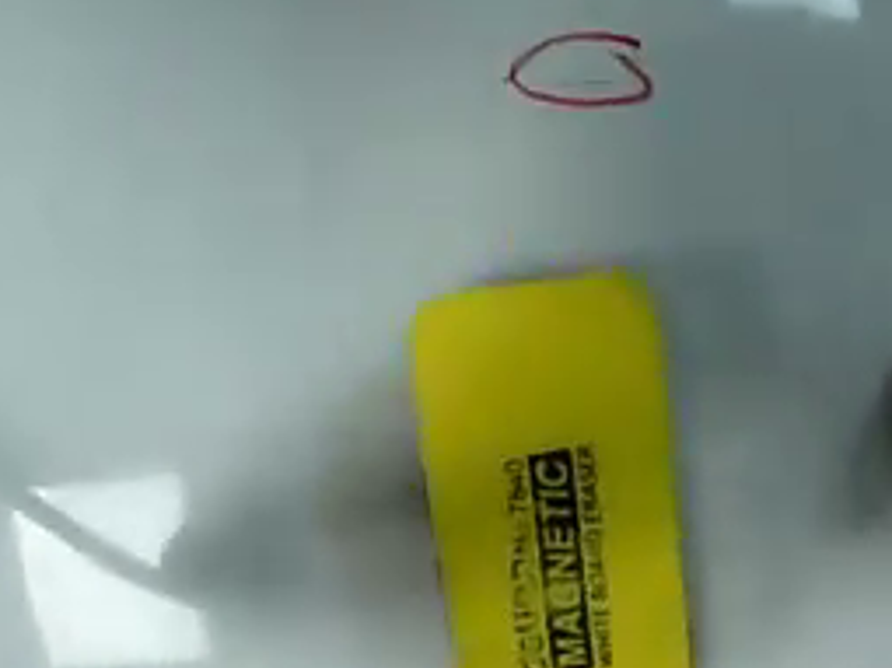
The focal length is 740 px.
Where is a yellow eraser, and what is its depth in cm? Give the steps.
Pixel: (543, 421)
Edge pixels: (438, 557), (678, 527)
Size in the image = √((678 − 438)² + (557 − 527)²) = 242 px
True size ≈ 4.8 cm
Distance from the camera = focal length × true size / size in the image = 740 × 4.8 / 242 = 14.7 cm
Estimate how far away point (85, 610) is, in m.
0.160
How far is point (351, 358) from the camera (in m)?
0.163
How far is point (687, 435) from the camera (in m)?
0.167
